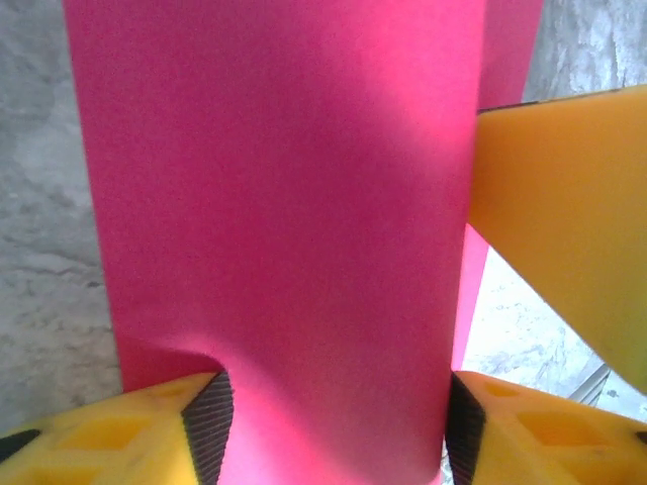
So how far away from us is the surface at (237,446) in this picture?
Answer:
Approximately 9.4 cm.
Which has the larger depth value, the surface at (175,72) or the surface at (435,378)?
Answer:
The surface at (435,378).
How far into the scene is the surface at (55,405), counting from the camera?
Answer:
Approximately 6.9 cm.
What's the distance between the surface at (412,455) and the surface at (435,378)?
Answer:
Approximately 2.5 cm.
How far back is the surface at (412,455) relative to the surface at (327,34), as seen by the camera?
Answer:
Approximately 3.8 cm.
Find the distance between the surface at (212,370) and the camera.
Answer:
Approximately 8.4 cm.
